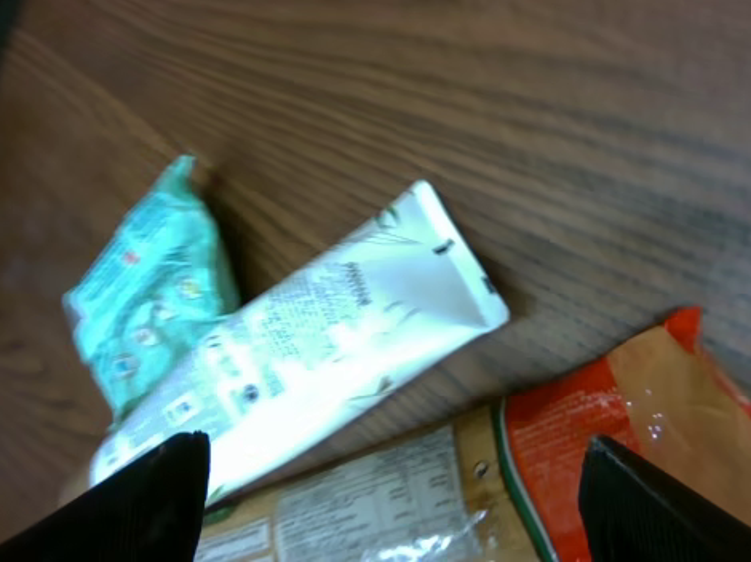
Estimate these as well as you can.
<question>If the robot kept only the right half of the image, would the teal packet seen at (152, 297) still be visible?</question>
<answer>no</answer>
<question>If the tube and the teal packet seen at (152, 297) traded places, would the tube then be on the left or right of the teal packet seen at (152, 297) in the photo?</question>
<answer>left</answer>
